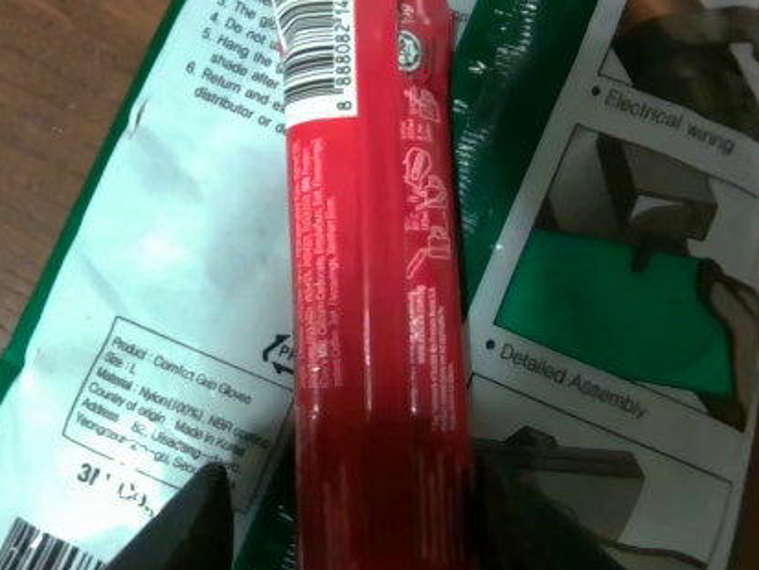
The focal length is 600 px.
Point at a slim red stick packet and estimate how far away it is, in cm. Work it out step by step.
Pixel: (386, 563)
Edge pixels: (297, 296), (458, 289)
Size in pixels = sqrt((458 - 297)^2 + (296 - 289)^2) = 161 px
Actual size ≈ 2.6 cm
Depth = focal length * actual size / size in pixels = 600 * 2.6 / 161 = 9.7 cm
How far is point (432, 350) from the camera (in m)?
0.094
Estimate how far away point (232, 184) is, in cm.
10.6
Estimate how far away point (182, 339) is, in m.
0.103
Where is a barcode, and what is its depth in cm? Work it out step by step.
Pixel: (326, 43)
Edge pixels: (282, 44), (353, 37)
Size in pixels = sqrt((353 - 282)^2 + (44 - 37)^2) = 71 px
Actual size ≈ 1.2 cm
Depth = focal length * actual size / size in pixels = 600 * 1.2 / 71 = 10.1 cm
